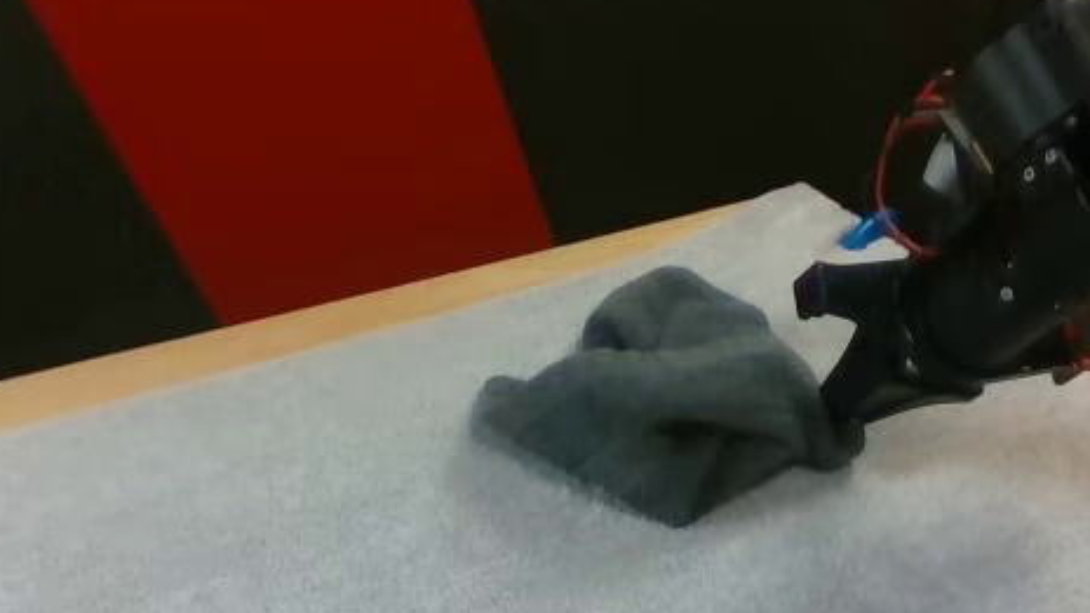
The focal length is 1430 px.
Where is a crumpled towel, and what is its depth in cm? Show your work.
Position in the image: (673, 393)
Endpoints: (578, 485), (781, 341)
Apparent span = sqrt((781 - 578)**2 + (485 - 341)**2) = 249 px
Actual span ~ 11.7 cm
Distance = focal length * actual span / apparent span = 1430 * 11.7 / 249 = 67.2 cm
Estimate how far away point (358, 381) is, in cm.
69.8
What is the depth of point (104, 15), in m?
0.940
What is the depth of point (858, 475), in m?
0.673
